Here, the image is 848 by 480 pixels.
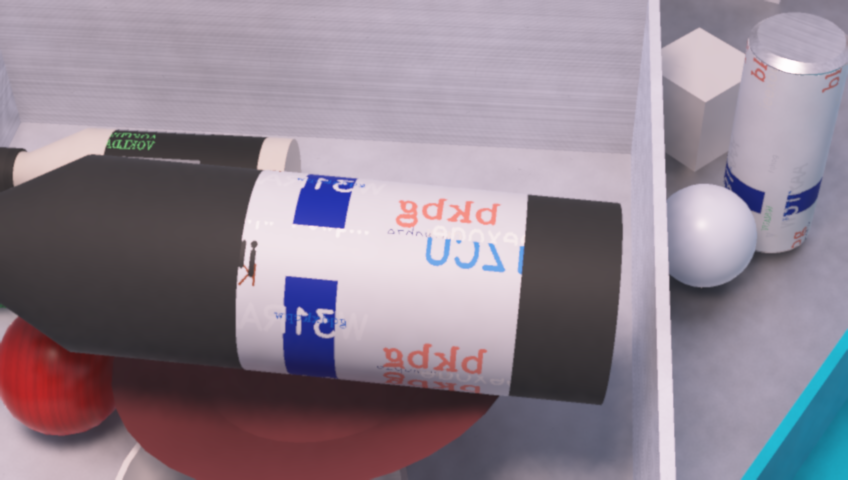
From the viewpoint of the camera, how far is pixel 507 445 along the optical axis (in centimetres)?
68.9

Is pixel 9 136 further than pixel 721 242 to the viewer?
Yes

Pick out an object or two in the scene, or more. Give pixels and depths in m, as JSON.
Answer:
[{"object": "can", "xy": [786, 123], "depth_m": 0.719}]

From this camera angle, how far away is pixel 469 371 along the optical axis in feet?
1.875

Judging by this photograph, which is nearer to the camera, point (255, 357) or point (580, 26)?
point (255, 357)

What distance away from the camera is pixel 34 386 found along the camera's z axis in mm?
654

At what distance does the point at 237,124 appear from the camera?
866mm

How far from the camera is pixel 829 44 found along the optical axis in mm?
708

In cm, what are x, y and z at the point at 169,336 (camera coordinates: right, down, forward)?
(-10.6, 4.0, 57.6)

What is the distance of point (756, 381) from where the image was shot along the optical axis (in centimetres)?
72.0

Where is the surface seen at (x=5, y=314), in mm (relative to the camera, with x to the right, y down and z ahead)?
(-231, 41, 761)

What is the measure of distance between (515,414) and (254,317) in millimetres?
189

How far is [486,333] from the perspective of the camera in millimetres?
559

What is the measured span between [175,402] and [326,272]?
0.129m

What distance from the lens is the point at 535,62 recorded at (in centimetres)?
81.0

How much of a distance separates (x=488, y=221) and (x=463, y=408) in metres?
0.094

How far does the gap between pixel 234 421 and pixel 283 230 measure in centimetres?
11.8

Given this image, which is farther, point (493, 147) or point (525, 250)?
point (493, 147)
